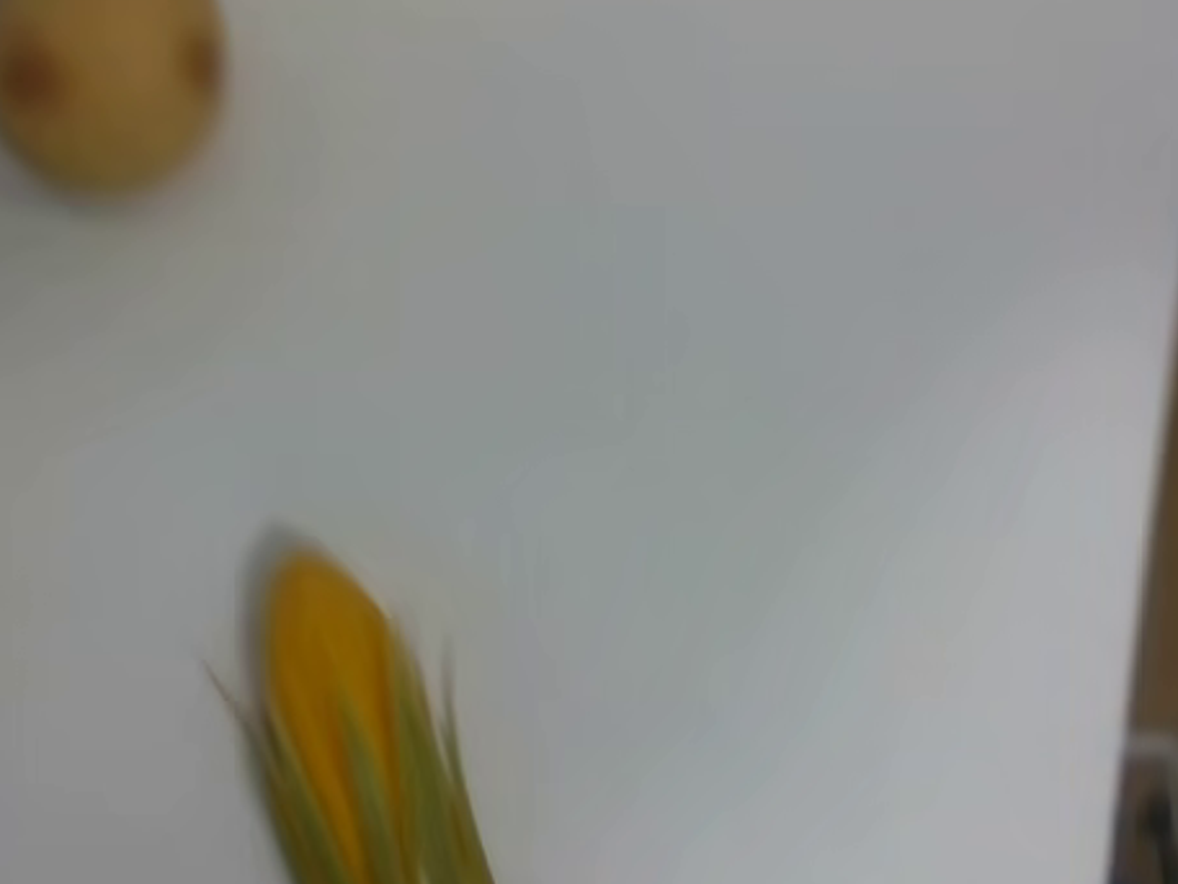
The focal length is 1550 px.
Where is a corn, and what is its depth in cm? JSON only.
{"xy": [385, 854], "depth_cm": 39.0}
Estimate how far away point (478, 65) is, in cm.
45.1
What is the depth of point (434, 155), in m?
0.448
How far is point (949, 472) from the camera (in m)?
0.466
